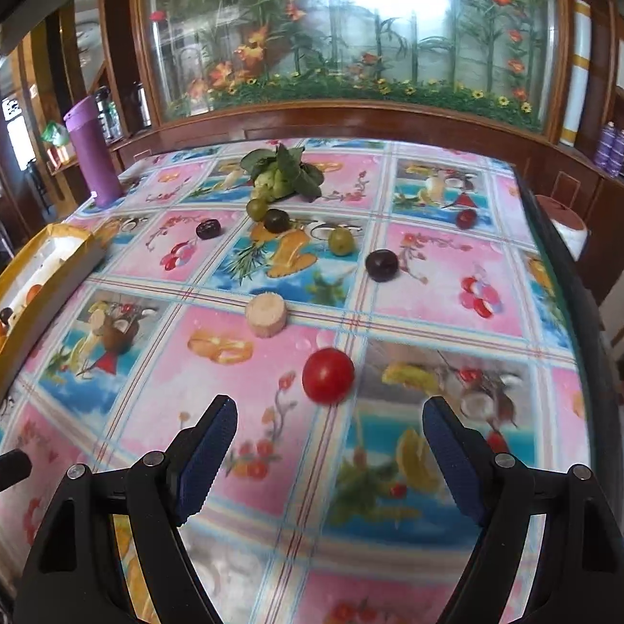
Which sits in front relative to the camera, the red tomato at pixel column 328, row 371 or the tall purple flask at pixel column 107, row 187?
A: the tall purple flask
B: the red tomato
B
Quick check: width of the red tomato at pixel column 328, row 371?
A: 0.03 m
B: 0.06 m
A
